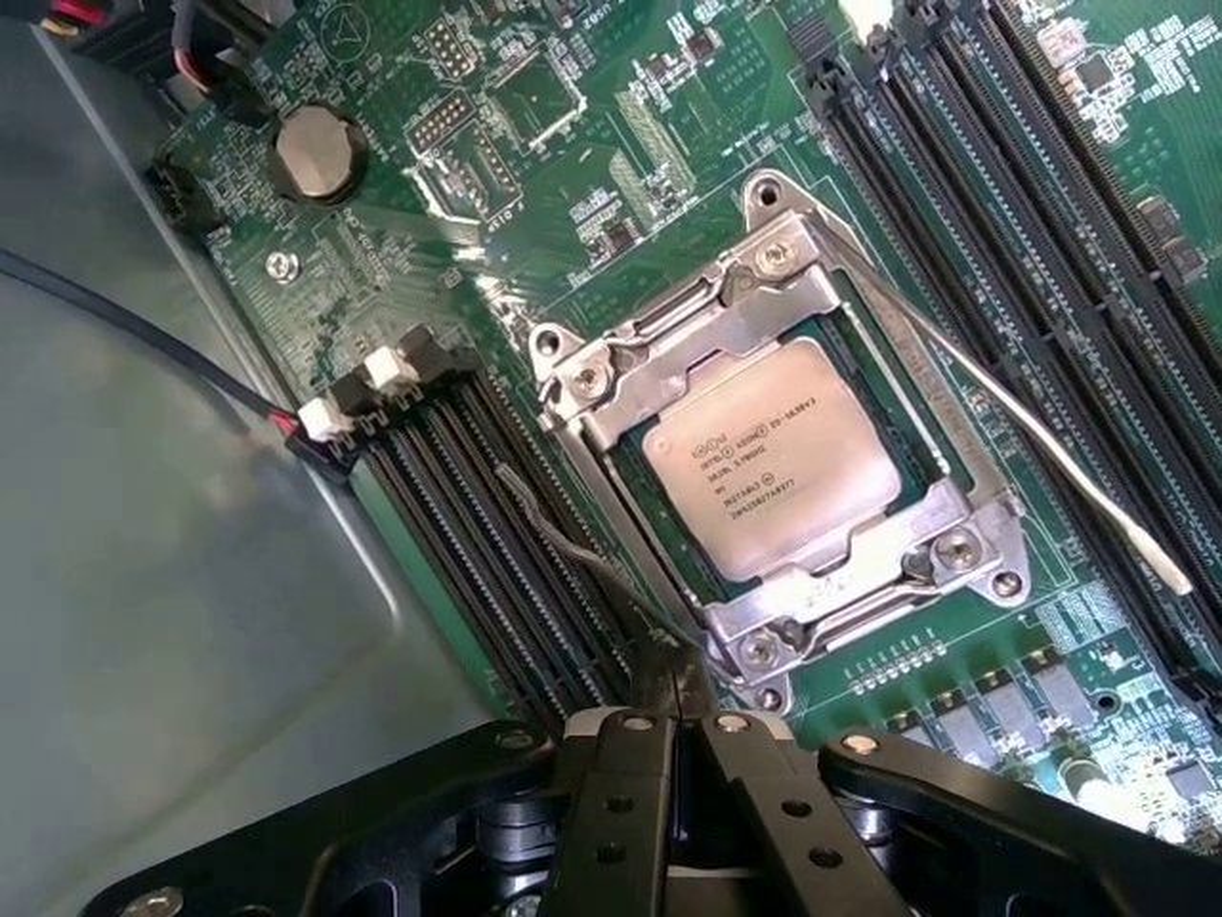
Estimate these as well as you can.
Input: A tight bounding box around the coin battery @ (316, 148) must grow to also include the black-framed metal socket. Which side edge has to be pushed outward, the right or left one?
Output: Right.
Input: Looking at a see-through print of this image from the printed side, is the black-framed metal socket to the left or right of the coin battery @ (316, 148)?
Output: Right.
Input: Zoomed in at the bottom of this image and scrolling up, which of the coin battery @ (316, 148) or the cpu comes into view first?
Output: The cpu.
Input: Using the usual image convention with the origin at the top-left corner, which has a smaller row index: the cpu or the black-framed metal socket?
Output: The black-framed metal socket.
